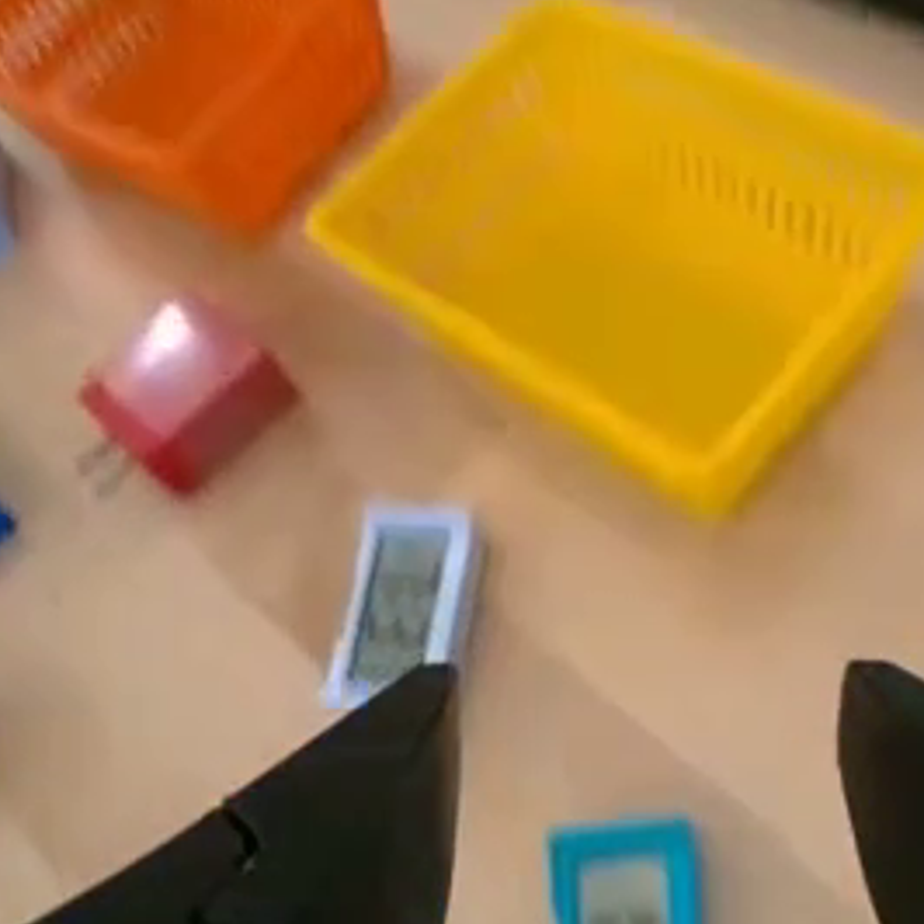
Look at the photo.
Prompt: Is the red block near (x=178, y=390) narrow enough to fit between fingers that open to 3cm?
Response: Nope

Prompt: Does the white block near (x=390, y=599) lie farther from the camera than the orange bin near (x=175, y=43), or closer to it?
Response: Closer

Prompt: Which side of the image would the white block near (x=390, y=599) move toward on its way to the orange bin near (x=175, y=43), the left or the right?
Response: Left

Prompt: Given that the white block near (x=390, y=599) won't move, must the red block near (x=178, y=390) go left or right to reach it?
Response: Right

